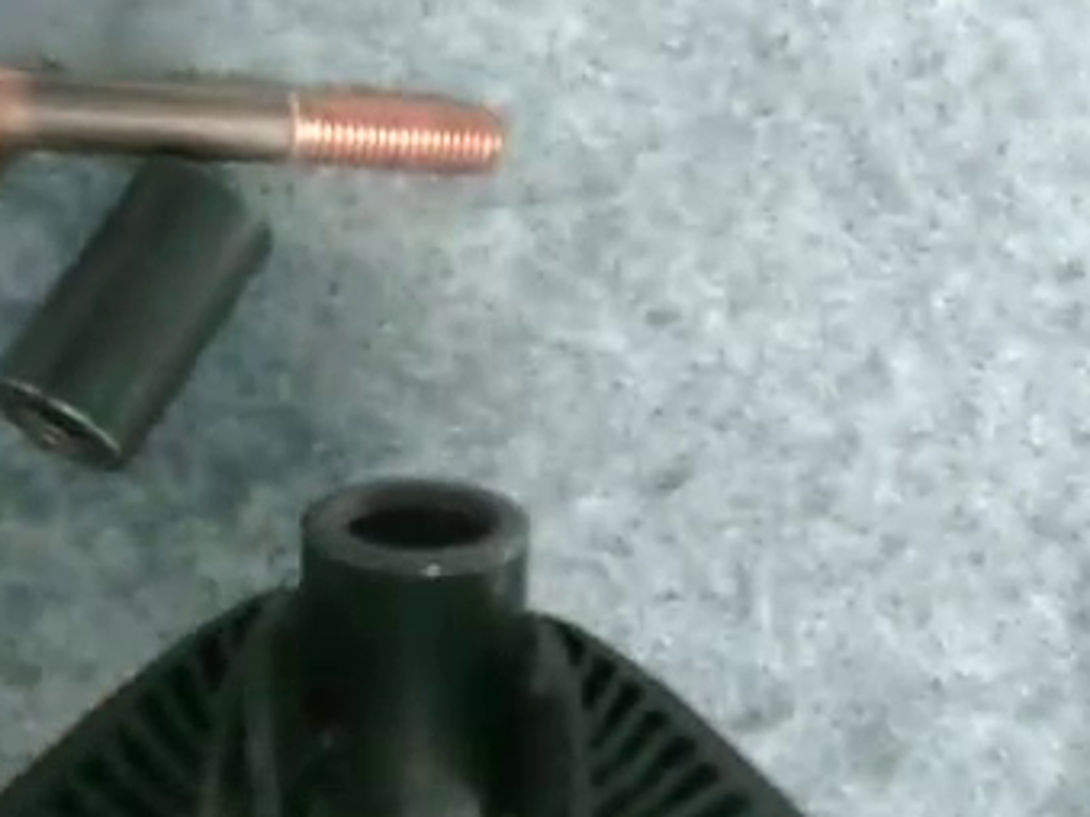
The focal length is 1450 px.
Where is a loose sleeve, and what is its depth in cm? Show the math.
Pixel: (136, 323)
Edges: (38, 446), (231, 180)
Size in the image = sqrt((231 - 38)^2 + (446 - 180)^2) = 329 px
True size ≈ 3.8 cm
Distance from the camera = focal length * true size / size in the image = 1450 * 3.8 / 329 = 16.7 cm
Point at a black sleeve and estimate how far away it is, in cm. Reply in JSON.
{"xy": [406, 812], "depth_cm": 11.8}
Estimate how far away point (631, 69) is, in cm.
21.2
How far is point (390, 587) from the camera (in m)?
0.113
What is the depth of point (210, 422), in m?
0.174
